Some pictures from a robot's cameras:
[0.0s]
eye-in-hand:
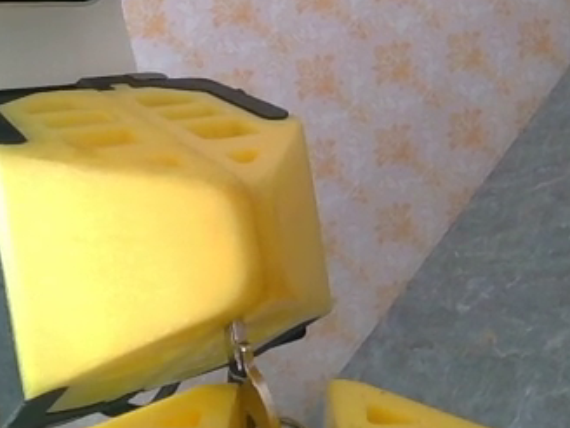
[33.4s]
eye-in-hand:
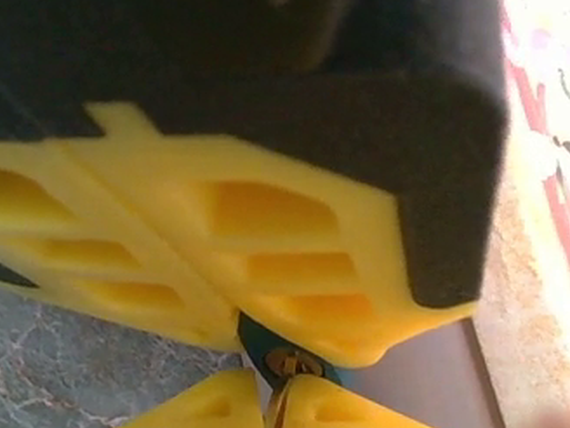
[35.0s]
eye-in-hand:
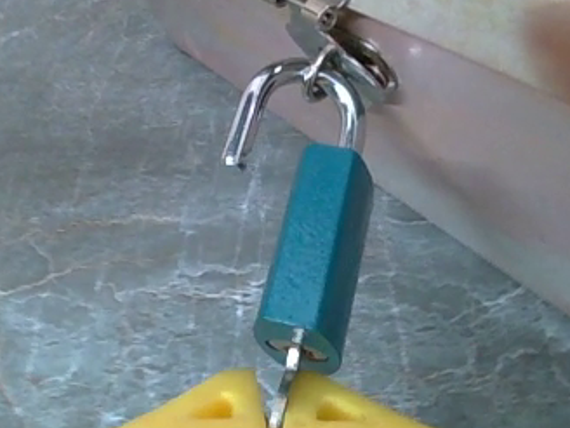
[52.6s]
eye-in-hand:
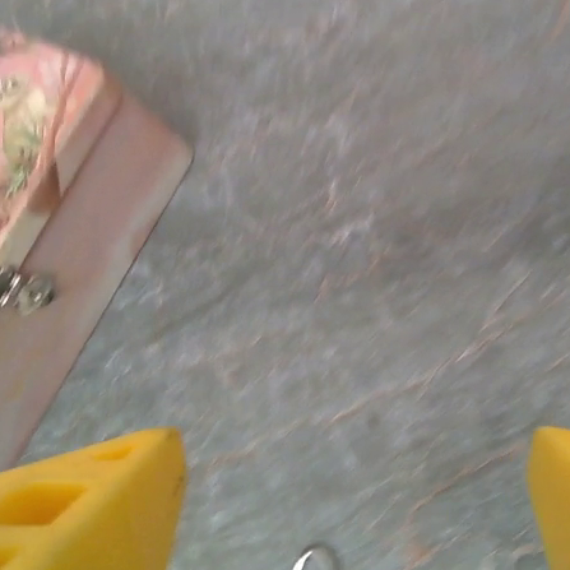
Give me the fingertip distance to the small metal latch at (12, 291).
23.6 centimetres.

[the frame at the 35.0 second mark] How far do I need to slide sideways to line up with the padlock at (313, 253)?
0.4 centimetres to the right.

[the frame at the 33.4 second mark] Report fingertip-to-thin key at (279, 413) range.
1.4 centimetres.

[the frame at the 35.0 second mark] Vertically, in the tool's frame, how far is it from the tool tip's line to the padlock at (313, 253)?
2.3 centimetres up.

